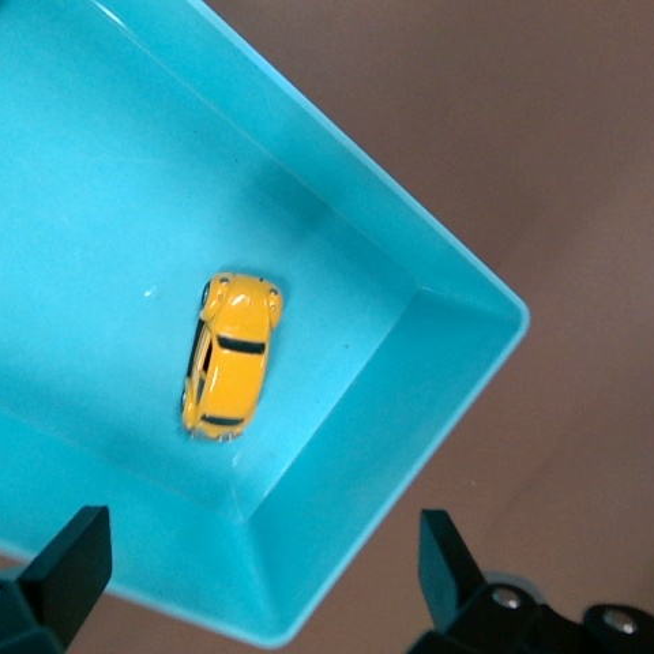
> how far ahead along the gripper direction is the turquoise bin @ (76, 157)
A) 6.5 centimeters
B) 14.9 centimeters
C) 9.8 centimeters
B
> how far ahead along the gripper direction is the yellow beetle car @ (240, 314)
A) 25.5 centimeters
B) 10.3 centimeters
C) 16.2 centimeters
C
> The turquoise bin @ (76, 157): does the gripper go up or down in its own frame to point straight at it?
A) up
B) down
A
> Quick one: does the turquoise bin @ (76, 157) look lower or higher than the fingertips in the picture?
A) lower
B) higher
B
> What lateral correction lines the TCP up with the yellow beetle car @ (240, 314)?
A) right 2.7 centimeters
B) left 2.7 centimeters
B
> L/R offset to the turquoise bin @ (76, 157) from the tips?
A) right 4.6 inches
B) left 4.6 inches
B
